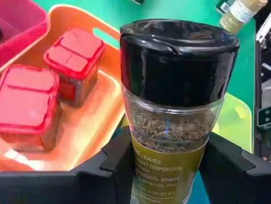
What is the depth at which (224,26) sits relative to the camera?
1.544 ft

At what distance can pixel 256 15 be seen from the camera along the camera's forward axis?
599 mm

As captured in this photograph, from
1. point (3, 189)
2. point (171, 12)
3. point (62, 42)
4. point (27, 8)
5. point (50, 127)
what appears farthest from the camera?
point (171, 12)

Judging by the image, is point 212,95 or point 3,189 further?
point 212,95

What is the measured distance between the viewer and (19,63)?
22.2 cm

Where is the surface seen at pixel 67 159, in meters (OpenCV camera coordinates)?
(-0.083, 0.071, 0.229)

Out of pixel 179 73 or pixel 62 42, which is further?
pixel 62 42

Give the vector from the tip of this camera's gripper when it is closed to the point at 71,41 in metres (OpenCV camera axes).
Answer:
(-0.089, -0.088, 0.102)

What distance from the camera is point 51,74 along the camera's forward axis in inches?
7.34

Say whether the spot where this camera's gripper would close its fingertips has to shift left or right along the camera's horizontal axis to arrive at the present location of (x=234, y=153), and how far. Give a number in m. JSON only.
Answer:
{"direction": "right", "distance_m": 0.020}

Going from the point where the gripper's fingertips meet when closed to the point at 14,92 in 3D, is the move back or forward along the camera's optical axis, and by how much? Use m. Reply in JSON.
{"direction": "forward", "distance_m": 0.058}

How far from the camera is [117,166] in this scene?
0.205ft

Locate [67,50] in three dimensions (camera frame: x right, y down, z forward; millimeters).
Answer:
(-74, -56, 204)

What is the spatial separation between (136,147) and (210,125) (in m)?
0.032

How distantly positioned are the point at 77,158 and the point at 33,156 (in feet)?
0.165

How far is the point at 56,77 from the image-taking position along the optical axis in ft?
0.611

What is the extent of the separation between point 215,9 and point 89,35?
1.562ft

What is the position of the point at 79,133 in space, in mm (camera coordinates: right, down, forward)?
(-75, 43, 250)

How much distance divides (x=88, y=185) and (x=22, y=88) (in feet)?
0.532

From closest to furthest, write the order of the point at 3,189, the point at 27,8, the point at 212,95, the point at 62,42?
the point at 3,189 → the point at 212,95 → the point at 62,42 → the point at 27,8

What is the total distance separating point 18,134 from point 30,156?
0.075m

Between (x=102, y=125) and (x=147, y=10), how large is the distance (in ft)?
0.997

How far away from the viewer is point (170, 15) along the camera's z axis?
0.448m

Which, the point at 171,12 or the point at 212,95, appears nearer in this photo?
the point at 212,95

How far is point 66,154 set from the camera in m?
0.232

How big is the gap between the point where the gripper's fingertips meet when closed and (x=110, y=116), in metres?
0.166

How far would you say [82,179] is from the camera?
0.037m
